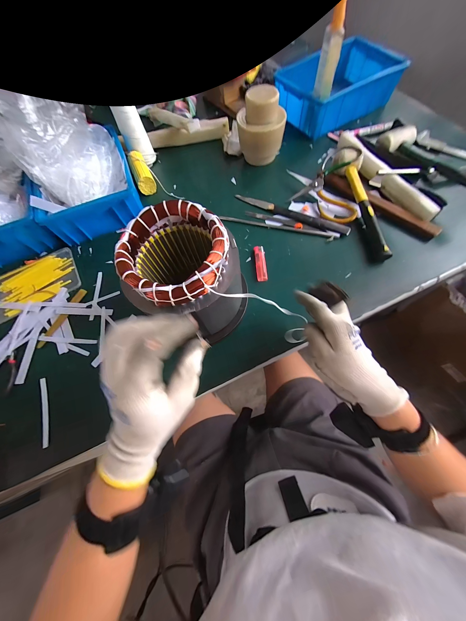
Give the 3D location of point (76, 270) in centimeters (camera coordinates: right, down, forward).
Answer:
(-34.1, -8.8, 45.3)

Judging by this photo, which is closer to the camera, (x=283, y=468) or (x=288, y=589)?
(x=288, y=589)

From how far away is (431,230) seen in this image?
1.358 feet

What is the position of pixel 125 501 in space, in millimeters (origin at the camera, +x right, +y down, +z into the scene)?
(-105, 188, 204)

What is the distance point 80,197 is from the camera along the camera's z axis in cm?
43.1

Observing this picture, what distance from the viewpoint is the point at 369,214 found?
0.427 meters

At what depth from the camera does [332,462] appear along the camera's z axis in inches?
14.61

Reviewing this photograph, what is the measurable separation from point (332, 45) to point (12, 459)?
994mm

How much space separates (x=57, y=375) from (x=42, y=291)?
0.186 metres

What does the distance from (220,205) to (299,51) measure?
33.83 inches

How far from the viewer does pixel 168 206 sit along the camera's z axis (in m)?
0.263

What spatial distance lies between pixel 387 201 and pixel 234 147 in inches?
15.84

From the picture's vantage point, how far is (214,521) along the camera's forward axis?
1.250 ft

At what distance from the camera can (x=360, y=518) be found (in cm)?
23.8

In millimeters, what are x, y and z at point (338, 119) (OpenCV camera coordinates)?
(285, -517, 561)

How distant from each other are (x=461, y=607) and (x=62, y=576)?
0.328 metres

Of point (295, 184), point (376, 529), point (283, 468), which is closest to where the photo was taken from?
point (376, 529)

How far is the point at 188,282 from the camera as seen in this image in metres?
0.221

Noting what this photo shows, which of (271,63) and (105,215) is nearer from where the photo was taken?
(105,215)

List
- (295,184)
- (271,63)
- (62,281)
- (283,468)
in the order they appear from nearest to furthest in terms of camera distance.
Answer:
(283,468) < (62,281) < (295,184) < (271,63)

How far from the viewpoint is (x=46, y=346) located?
388mm

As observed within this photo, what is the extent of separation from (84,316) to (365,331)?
1.245 metres

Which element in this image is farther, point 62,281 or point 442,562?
point 62,281
